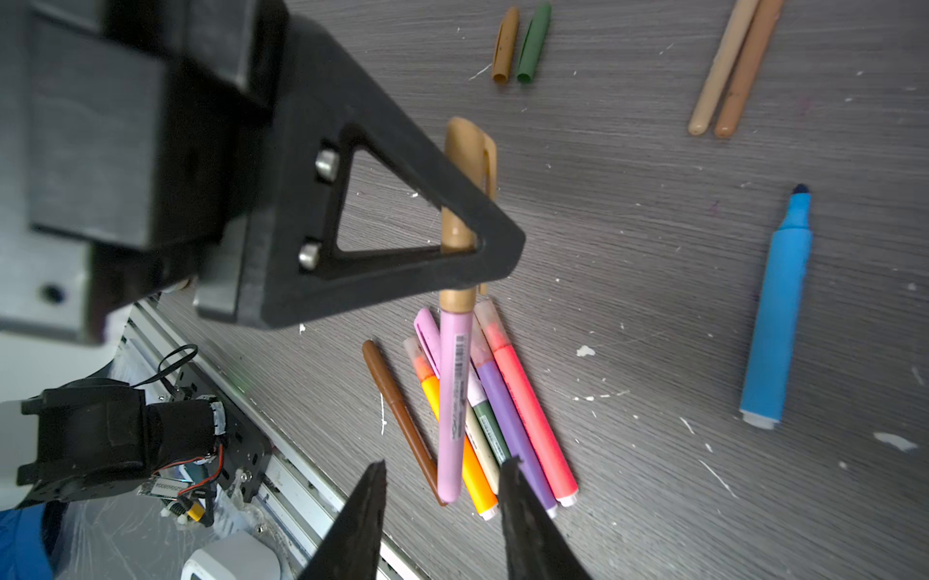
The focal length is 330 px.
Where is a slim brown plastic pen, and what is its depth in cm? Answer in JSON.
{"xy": [379, 369], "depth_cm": 28.1}
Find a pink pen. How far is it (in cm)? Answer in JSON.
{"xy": [469, 146], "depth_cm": 10.0}
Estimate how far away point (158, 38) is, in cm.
5.3
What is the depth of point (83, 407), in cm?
27.0
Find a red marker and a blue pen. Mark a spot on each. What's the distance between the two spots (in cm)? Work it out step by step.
Red marker: pixel (540, 433), depth ≈ 21.0 cm
Blue pen: pixel (791, 240), depth ≈ 16.8 cm
Offset in the image plane ≈ 16.2 cm
Depth offset = 21.0 - 16.8 = 4.2 cm
Distance = sqrt(offset in the image plane^2 + depth offset^2) = sqrt(16.2^2 + 4.2^2) = 16.7 cm
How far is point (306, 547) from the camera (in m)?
0.299
